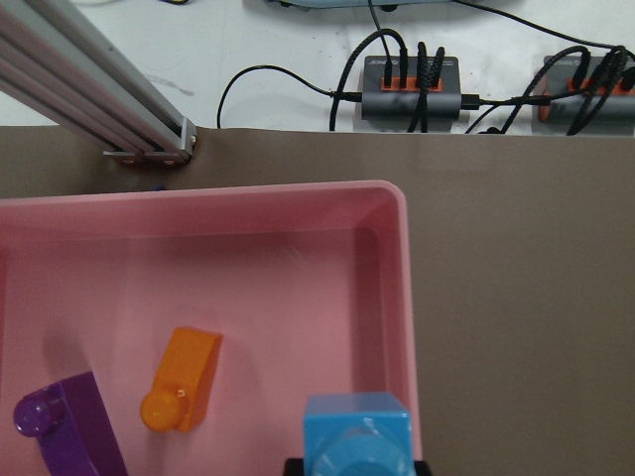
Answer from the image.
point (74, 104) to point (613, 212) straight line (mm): 370
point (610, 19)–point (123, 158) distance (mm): 486
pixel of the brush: not in frame
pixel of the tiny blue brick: (357, 431)
